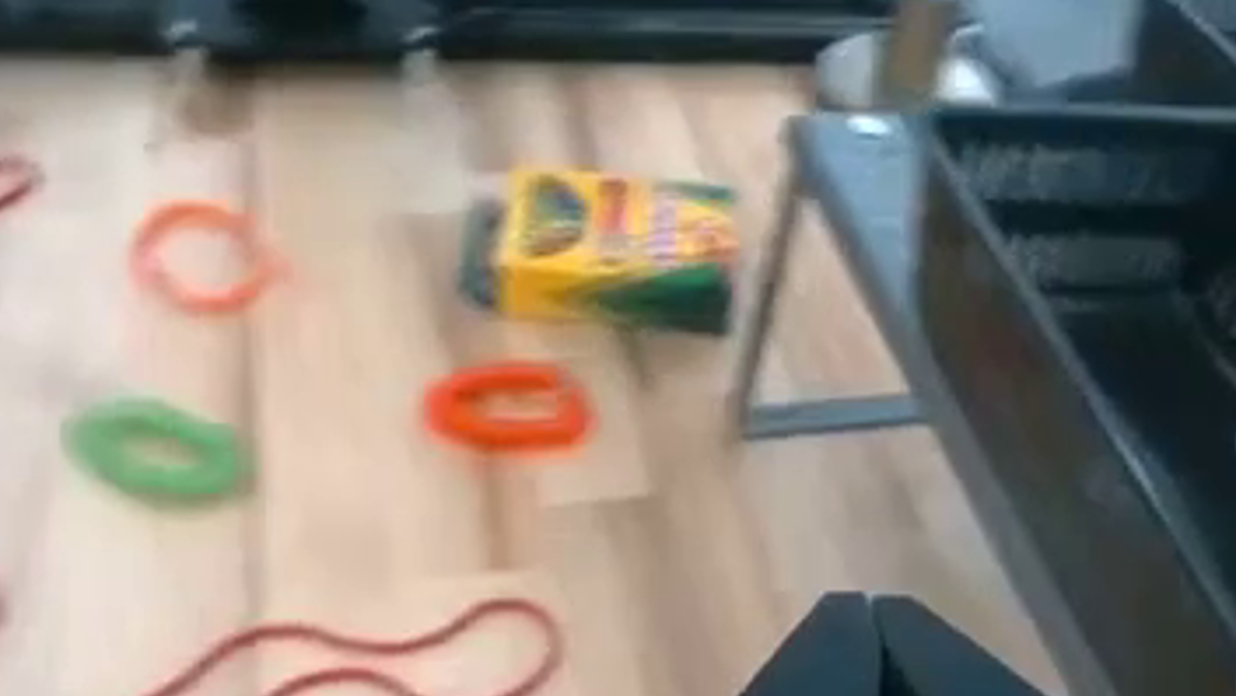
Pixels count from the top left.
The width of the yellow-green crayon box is 10 cm.
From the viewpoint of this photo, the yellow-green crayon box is 47 cm away.
